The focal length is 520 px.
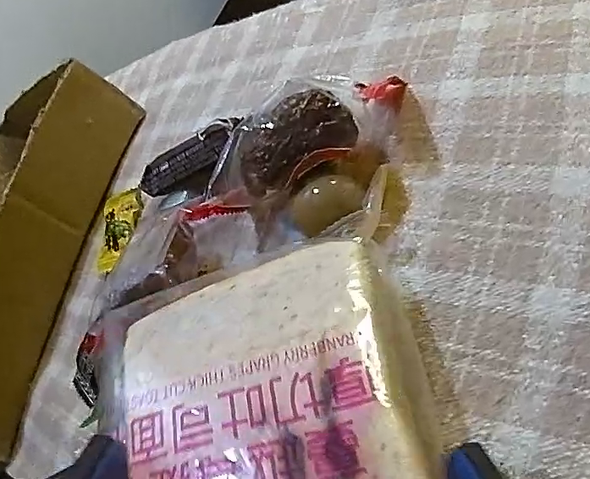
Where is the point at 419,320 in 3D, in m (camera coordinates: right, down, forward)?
(0.037, 0.023, 0.150)

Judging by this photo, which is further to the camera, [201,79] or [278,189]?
[201,79]

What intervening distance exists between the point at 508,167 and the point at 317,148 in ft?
0.208

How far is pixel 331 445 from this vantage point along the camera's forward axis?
10.7 centimetres

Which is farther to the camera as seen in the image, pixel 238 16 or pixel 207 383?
pixel 238 16

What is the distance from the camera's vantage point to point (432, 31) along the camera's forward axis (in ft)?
0.671

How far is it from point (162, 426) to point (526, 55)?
17.1cm

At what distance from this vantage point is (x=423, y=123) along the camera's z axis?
18.5 centimetres

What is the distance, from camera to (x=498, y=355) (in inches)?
5.10

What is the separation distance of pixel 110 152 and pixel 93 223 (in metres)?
0.047

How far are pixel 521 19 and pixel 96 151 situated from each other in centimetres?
25.3

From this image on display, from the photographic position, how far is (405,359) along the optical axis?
0.125 m

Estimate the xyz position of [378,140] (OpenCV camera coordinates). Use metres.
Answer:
(0.029, -0.036, 0.182)

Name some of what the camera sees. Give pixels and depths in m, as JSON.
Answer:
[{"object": "open cardboard box", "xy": [15, 277], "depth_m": 0.267}]

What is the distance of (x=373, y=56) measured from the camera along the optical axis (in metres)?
0.220

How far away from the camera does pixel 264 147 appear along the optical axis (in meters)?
0.178

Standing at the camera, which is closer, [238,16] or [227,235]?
[227,235]

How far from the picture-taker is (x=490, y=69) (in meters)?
0.176
